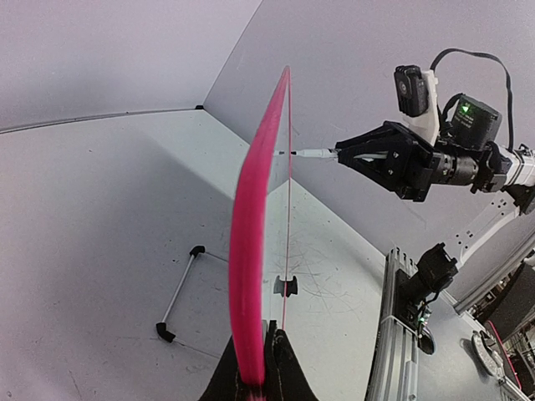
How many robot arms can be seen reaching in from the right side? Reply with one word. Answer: One
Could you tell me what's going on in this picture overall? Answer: A bright pink, curved gripper finger stands up in the foreground over a pale work surface. To the right, a black robotic gripper holds a slender white item, with cables and a metal rail nearby. A clear panel with black corner pieces also appears to be on the surface.
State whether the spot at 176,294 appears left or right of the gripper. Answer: Left.
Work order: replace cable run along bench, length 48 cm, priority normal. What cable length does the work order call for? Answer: The work order calls for a cable length of 48 cm.
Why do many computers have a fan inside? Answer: A fan moves air through the computer to carry heat away from its parts.
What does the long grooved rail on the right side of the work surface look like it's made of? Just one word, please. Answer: Metal
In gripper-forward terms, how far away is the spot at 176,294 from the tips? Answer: 18.4 centimetres.
